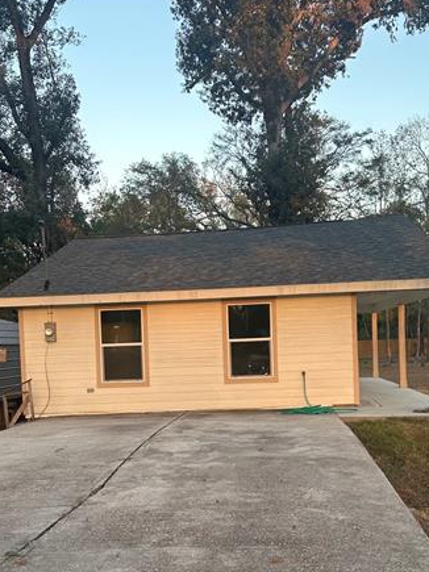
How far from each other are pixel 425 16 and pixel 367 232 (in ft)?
59.3

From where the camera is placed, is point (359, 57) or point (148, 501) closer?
point (148, 501)

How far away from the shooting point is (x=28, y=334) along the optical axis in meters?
11.9

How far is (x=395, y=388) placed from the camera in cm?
1561

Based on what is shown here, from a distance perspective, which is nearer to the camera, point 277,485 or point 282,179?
point 277,485

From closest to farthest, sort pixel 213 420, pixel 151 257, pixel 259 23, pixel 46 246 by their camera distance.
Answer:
pixel 213 420 < pixel 151 257 < pixel 46 246 < pixel 259 23

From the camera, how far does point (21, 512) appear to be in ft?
16.1

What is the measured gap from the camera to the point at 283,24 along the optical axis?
2740cm

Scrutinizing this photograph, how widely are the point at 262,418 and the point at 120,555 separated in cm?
663

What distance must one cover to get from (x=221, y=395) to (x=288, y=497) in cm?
635

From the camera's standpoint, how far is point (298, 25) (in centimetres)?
2745

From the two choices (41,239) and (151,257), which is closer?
(151,257)

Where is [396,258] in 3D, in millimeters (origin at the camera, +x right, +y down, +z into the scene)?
(3235, -472, 12014)

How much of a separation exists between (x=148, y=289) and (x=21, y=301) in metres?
2.18

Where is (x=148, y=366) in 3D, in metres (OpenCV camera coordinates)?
(-1.17, 1.42, 11.67)

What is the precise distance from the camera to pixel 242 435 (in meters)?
8.57

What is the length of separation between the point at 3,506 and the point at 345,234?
1034cm

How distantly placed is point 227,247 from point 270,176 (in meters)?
12.0

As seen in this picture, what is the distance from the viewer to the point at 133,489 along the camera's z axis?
557cm

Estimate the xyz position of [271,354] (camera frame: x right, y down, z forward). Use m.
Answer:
(0.99, 1.19, 11.55)

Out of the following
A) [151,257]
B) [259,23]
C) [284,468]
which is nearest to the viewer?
[284,468]

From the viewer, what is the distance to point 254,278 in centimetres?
1167

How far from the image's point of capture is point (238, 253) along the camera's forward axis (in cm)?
1337
